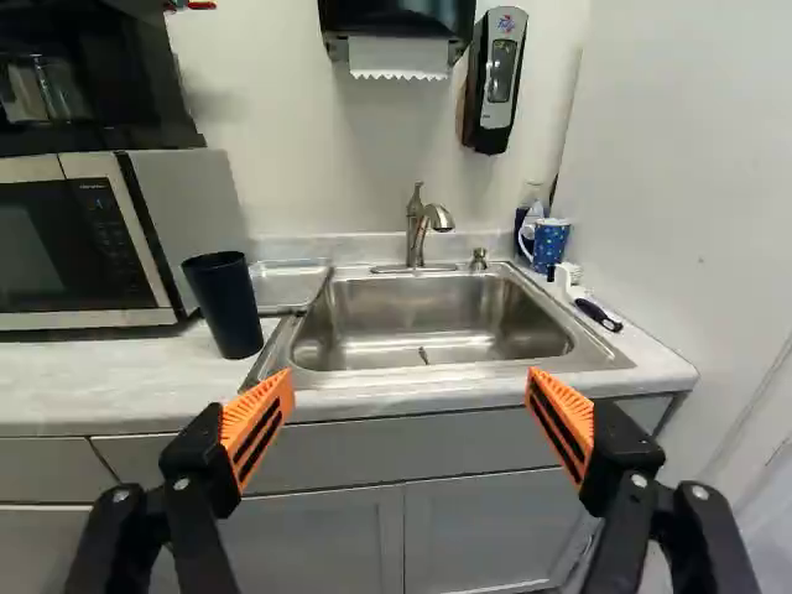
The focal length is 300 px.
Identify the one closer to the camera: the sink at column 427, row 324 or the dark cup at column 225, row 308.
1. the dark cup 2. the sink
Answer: 1
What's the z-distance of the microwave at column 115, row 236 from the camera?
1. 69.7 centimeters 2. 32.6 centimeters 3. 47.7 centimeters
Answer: 3
